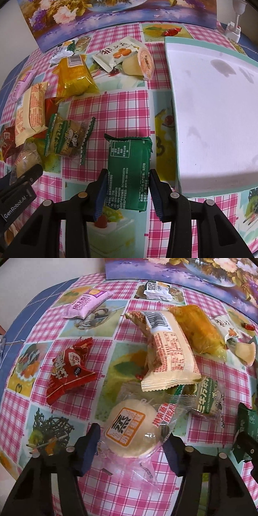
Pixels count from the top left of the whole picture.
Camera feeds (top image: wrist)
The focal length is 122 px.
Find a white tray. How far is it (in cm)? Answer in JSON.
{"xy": [224, 118], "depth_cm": 12.4}
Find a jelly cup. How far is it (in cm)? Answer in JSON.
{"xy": [141, 63], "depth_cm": 13.1}
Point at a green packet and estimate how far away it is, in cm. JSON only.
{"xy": [129, 159], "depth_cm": 11.4}
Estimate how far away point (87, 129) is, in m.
0.151
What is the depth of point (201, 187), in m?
0.114
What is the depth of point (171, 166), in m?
0.130
